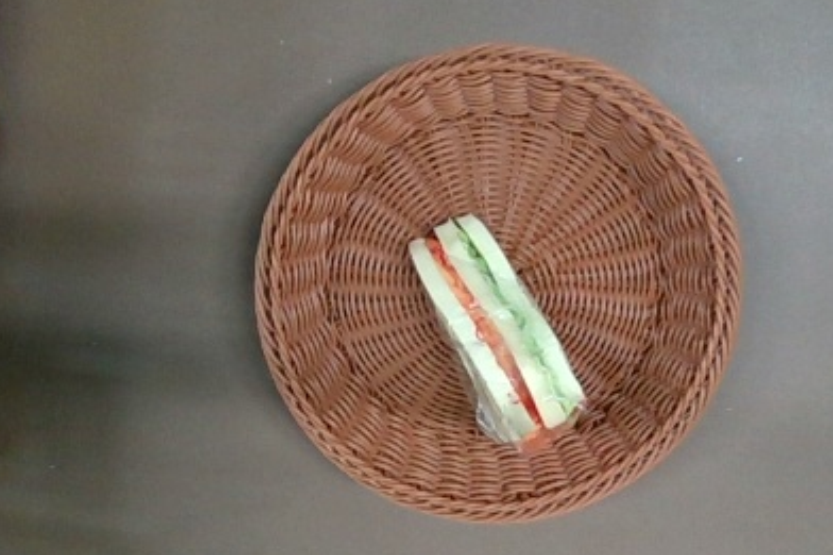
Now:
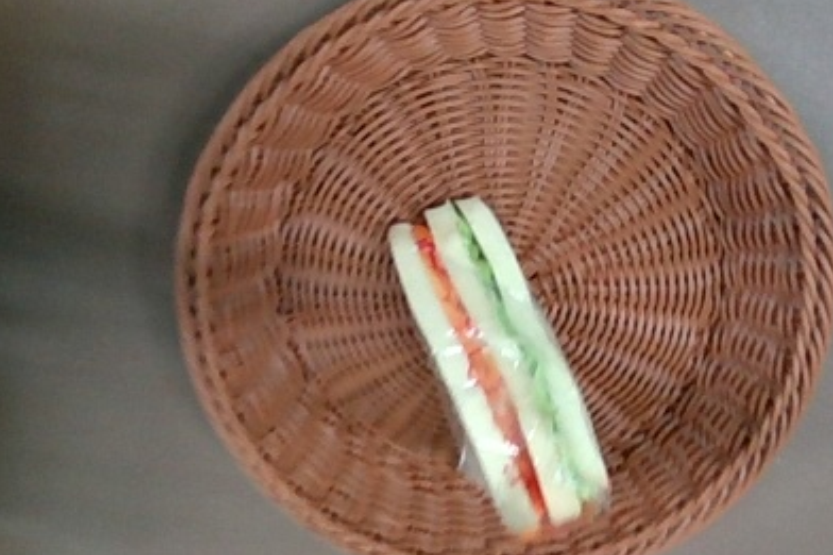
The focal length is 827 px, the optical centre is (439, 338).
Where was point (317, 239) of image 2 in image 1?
[355, 260]
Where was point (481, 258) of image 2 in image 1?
[477, 255]
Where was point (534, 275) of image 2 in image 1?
[520, 270]
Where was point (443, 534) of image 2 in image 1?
[469, 483]
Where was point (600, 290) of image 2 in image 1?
[569, 278]
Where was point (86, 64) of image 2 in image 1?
[178, 148]
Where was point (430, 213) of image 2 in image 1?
[437, 229]
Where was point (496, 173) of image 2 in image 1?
[483, 196]
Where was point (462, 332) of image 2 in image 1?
[468, 307]
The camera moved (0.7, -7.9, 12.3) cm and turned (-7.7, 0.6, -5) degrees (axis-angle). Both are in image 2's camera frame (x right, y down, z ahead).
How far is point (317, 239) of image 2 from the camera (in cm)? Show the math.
Match in image 1: (355, 260)
Lens distortion: small
With the camera's turn undone = (355, 260) rotated by (7.7, -0.6, 5) degrees = (356, 138)
Disparity in y = 138 - 239 = -101 px
Pixels from centre = 138 - 338 = -200 px
Depth = (focal length · move down - pixels from centre · move ahead) / disparity = (827 · (-7.9) - (-200) · 12.3) / (-101) = (-6533.3 - (-2460)) / (-101) = -4073.3 / (-101) = 40.3 cm
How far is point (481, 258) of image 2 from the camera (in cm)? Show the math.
Match in image 1: (477, 255)
Lens distortion: small
With the camera's turn undone = (477, 255) rotated by (7.7, -0.6, 5) degrees = (481, 144)
Disparity in y = 144 - 258 = -114 px
Pixels from centre = 144 - 338 = -194 px
Depth = (focal length · move down - pixels from centre · move ahead) / disparity = (827 · (-7.9) - (-194) · 12.3) / (-114) = (-6533.3 - (-2386.2)) / (-114) = -4147.1 / (-114) = 36.4 cm
